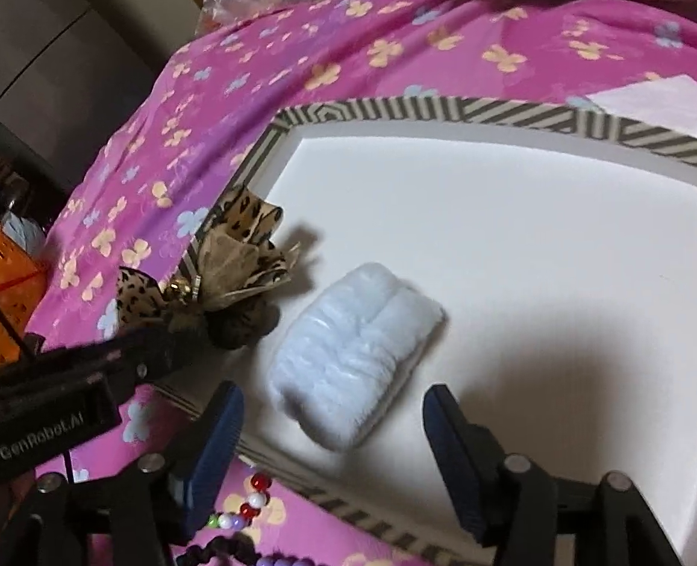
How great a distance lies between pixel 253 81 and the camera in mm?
427

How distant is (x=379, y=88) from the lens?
0.986ft

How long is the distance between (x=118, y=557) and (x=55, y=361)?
0.497 feet

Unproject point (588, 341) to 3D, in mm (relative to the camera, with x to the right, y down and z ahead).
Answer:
(113, 26, 145)

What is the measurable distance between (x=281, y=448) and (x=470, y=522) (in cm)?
13.5

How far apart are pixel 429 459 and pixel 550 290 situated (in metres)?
0.100

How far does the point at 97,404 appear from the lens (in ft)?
0.315

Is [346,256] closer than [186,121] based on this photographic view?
Yes

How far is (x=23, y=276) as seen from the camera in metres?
0.384

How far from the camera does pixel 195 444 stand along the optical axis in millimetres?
78

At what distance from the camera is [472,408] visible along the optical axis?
0.154 m

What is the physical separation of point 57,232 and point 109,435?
1.573 feet

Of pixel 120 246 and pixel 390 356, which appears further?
pixel 120 246

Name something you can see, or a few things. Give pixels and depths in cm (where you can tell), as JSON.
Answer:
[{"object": "fluffy pale-blue scrunchie", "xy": [356, 354], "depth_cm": 14.1}, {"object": "grey cabinet", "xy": [15, 35]}]

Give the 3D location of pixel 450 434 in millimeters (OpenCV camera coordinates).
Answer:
(27, 40, 90)

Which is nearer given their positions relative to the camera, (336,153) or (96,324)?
(336,153)

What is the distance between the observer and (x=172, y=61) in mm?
599

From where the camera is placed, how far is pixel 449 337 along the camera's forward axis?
0.573 ft
